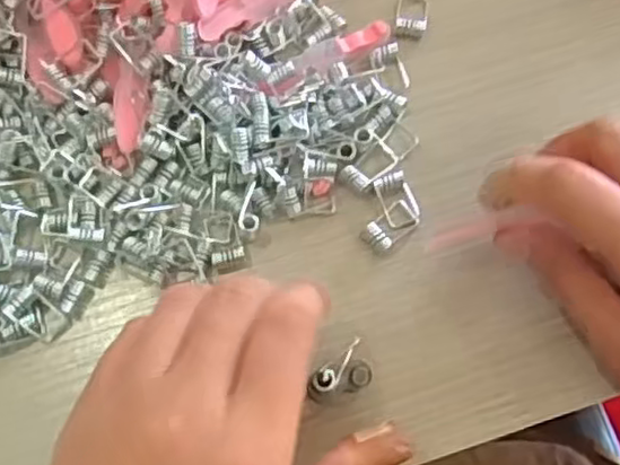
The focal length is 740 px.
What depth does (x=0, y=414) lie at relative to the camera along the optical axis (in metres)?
0.291

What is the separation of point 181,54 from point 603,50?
0.609ft

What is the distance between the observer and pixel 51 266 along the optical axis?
30.3 cm

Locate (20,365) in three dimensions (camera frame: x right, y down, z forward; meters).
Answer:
(-0.114, 0.052, 0.295)

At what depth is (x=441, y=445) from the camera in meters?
0.274

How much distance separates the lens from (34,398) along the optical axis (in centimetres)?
29.1

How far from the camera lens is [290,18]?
0.326 m

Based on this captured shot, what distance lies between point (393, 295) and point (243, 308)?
3.30 inches

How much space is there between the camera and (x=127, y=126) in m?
0.308

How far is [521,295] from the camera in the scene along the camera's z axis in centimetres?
29.0

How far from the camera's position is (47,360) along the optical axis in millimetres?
295

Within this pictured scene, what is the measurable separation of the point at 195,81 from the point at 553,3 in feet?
0.543

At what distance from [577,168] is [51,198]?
20.9cm

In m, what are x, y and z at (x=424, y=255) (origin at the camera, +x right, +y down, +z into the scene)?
(0.046, 0.009, 0.296)

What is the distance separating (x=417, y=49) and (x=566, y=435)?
247 millimetres

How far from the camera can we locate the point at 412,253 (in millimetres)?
297

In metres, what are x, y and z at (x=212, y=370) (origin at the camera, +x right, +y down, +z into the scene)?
(-0.028, 0.040, 0.219)
